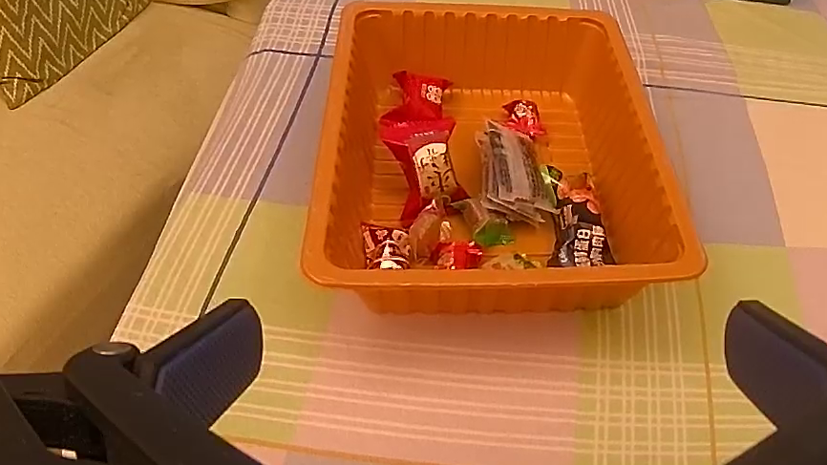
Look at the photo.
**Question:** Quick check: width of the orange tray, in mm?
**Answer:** 211 mm, roughly.

